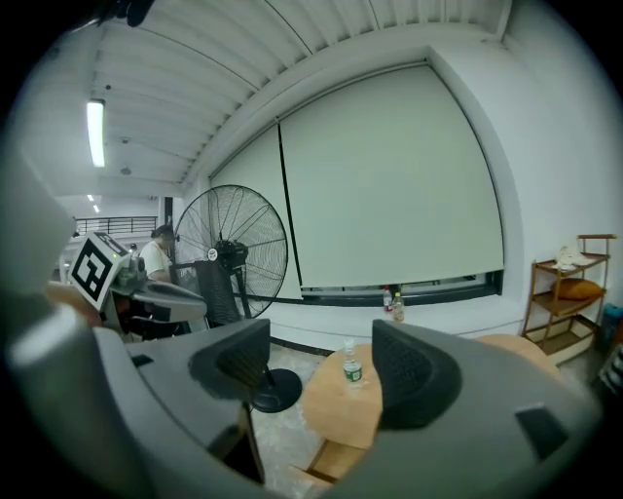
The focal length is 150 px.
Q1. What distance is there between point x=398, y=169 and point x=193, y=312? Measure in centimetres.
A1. 129.9 centimetres

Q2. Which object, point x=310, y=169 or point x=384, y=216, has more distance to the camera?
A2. Point x=310, y=169

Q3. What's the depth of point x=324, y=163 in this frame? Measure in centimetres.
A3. 120.3 centimetres

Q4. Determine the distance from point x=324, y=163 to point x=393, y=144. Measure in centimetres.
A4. 59.7 centimetres

